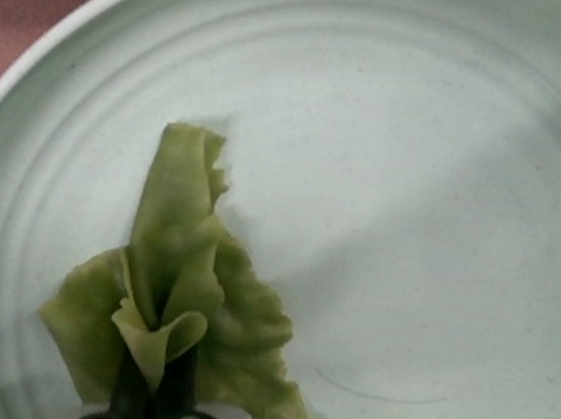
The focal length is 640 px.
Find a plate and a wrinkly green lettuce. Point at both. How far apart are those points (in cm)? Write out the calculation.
Plate: pixel (474, 166), depth ≈ 15.1 cm
Wrinkly green lettuce: pixel (160, 294), depth ≈ 15.1 cm
Offset across the image ≈ 8.1 cm
Depth offset = 15.1 − 15.1 = 0.0 cm
Distance = √(offset across the image² + depth offset²) = √(8.1² + 0.0²) = 8.1 cm
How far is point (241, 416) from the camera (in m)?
0.134
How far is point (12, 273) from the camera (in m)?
0.156
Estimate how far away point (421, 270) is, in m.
0.157
